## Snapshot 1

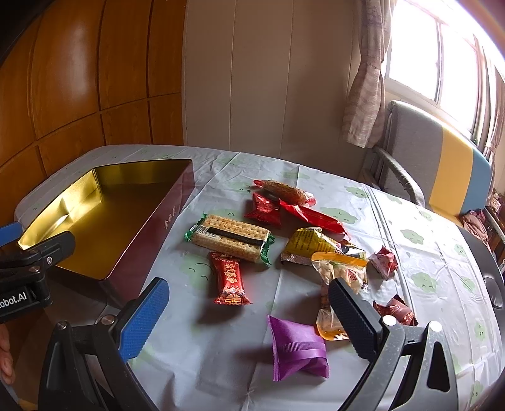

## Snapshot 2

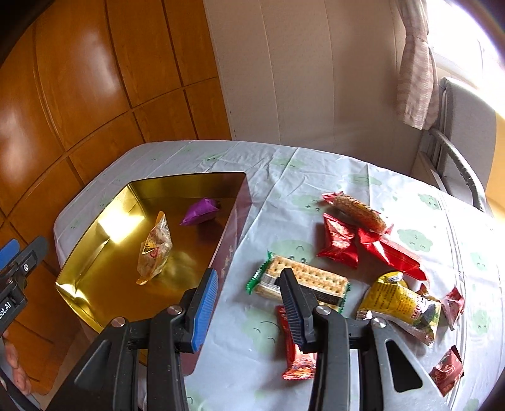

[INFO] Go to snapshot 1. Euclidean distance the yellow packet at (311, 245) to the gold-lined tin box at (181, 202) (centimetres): 21
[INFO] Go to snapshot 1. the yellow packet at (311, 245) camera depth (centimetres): 22
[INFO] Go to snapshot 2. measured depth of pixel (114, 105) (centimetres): 61
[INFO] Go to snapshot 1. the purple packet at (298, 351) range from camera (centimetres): 12
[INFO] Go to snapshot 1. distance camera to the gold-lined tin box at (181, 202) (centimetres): 30
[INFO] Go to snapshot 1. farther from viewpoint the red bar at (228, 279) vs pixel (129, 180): pixel (129, 180)
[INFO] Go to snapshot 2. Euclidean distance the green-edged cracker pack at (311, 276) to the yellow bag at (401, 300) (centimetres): 10
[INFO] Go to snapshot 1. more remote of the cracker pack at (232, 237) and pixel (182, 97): pixel (182, 97)
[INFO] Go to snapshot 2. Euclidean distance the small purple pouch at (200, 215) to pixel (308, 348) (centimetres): 23
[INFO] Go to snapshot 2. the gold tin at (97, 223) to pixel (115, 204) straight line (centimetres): 6
